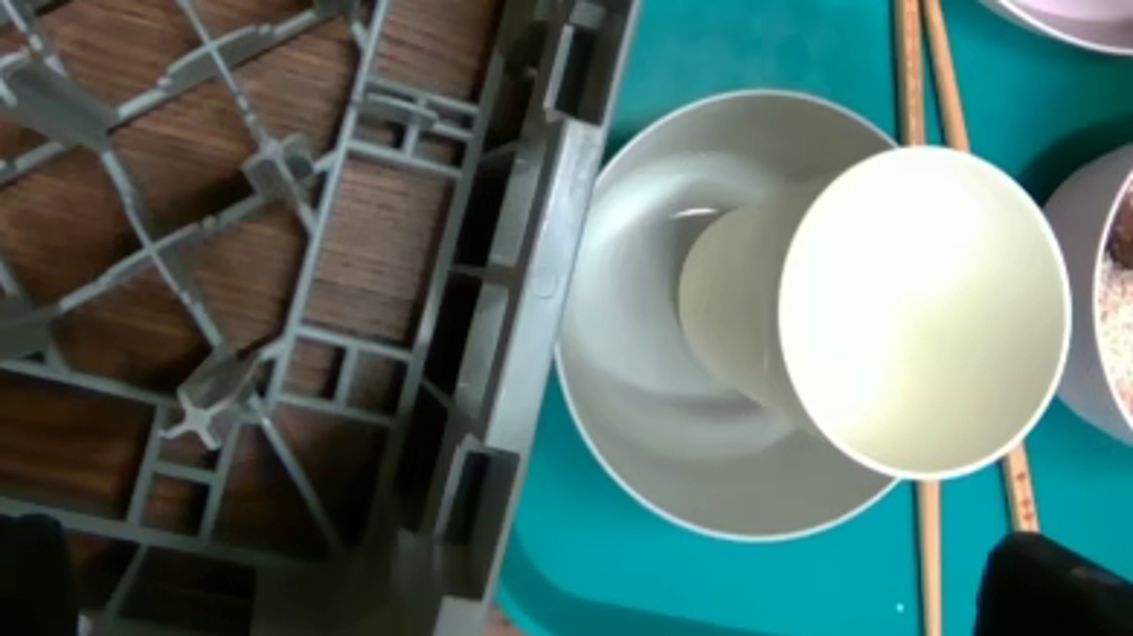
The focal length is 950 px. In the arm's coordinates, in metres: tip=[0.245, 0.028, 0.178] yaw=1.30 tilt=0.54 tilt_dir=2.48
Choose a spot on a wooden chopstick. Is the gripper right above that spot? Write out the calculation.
Wooden chopstick: pixel (1024, 506)
Going straight down, the gripper lands at: (390, 376)
Gap right in the image ≈ 0.212 m
Gap up in the image ≈ -0.048 m
Image right, in the arm's axes = (cos(yaw), sin(yaw)) = (cos(1.30), sin(1.30)) = (0.267, 0.964)
Image up, in the arm's axes = (-sin(yaw), cos(yaw)) = (-0.964, 0.267)
Move = gap right × image right + gap up × image up = 0.212 × (0.267, 0.964) + (-0.048) × (-0.964, 0.267) = (0.103, 0.192) m
Target = tip + move = (0.245, 0.028) + (0.103, 0.192) = (0.348, 0.220) m
Length of the move = √(0.103² + 0.192²) = 0.218 m
Lined up (within 0.02 m)? 0.218 ≥ 0.02, so no
